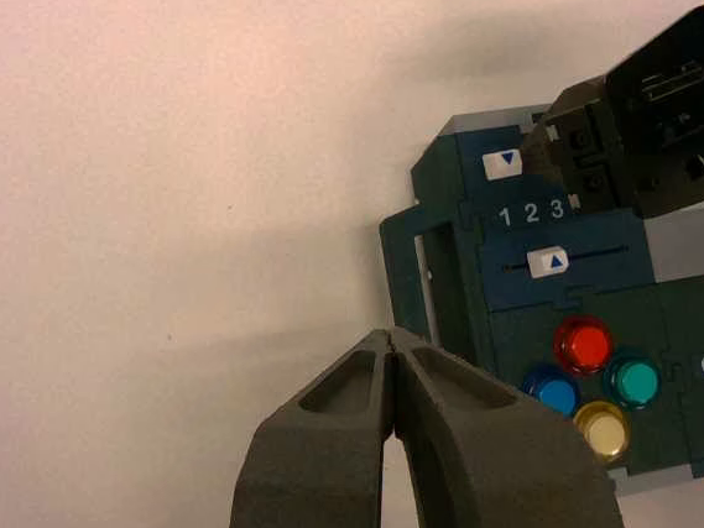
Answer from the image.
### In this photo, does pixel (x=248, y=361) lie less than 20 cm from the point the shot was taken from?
No.

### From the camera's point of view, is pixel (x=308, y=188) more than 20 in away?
No.

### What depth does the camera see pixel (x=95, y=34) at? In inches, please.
14.2 in.

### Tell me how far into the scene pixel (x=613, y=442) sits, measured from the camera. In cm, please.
28.0 cm.

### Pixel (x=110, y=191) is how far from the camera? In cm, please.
35.4 cm.

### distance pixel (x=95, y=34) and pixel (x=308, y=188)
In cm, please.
17.9 cm.

